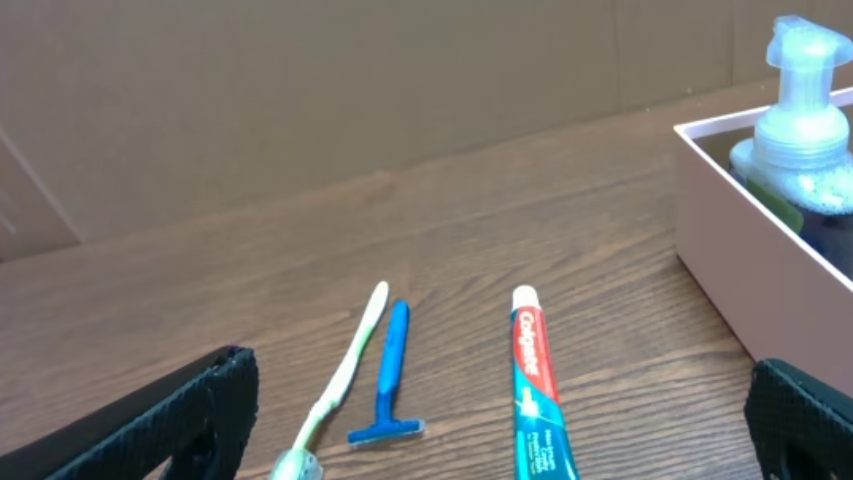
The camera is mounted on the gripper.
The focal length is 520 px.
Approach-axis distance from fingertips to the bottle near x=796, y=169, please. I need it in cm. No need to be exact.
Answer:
About 16 centimetres.
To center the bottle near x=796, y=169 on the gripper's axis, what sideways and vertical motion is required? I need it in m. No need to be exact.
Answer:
0.15 metres right, 0.03 metres down.
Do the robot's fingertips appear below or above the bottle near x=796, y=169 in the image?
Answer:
Below.
